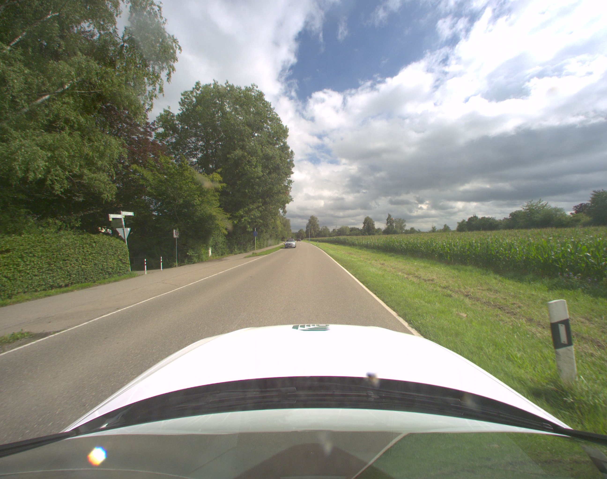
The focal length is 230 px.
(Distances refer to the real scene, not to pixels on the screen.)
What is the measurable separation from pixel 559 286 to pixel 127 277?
18.5 metres

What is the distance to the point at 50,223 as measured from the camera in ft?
37.0

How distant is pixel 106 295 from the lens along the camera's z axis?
7948 millimetres

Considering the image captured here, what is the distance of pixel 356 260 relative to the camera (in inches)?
649

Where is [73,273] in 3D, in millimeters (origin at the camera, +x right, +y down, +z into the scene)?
(-10213, 1520, 9893)

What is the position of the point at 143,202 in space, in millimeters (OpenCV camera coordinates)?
(-12773, -2715, 17693)

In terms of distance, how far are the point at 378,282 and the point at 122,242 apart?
1380 cm

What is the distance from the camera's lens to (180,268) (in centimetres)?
1606

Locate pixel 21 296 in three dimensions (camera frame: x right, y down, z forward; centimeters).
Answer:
(-1012, 203, 803)

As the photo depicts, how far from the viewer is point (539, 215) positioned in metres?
77.1

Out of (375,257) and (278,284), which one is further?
(375,257)

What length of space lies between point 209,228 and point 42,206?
49.5ft

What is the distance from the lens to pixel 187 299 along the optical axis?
612 centimetres

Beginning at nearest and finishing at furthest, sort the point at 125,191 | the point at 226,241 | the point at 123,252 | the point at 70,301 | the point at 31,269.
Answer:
the point at 70,301
the point at 31,269
the point at 123,252
the point at 125,191
the point at 226,241

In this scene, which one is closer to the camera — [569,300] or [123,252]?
[569,300]

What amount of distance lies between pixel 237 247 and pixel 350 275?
24689 mm

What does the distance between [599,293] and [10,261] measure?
60.0 ft

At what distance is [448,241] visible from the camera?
48.2 ft

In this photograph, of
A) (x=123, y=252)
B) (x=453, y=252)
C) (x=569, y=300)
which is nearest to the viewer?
(x=569, y=300)

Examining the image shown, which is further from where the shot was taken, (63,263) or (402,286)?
(63,263)

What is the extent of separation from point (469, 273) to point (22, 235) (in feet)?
62.2

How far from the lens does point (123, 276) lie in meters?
12.2

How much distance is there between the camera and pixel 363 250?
98.7 ft
